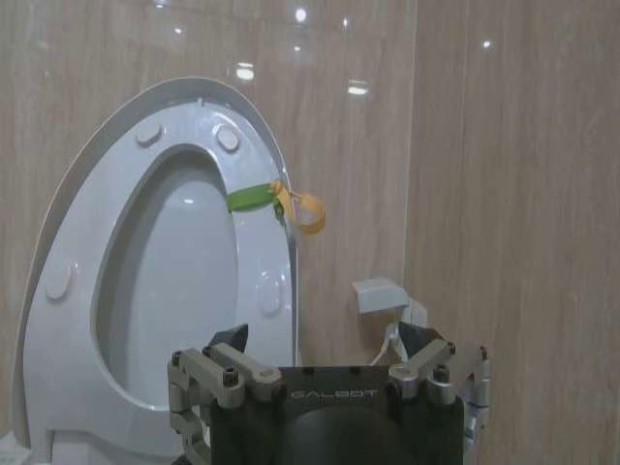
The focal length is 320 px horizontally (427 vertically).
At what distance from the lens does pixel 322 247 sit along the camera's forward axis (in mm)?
819

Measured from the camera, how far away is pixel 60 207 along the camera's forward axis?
0.511m

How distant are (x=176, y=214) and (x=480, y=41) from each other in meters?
0.583

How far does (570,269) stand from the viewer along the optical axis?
0.350 metres

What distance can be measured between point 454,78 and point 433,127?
0.314 feet

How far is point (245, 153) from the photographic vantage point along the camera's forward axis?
1.712 ft

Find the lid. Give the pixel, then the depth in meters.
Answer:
[170,280], 0.521 meters

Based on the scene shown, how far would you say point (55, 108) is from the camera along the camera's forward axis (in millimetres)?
767

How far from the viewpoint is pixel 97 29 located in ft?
2.586

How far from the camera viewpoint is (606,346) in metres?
0.305

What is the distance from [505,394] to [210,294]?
1.499 feet

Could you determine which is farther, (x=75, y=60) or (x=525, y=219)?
(x=75, y=60)

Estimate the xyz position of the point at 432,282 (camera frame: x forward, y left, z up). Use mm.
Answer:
(677, -258, -75)

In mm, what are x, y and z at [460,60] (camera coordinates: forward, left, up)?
(626, -296, 263)

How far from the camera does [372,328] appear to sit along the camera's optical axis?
32.13 inches

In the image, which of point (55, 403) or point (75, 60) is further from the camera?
point (75, 60)

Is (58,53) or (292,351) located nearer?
(292,351)

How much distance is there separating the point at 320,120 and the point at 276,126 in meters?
0.115
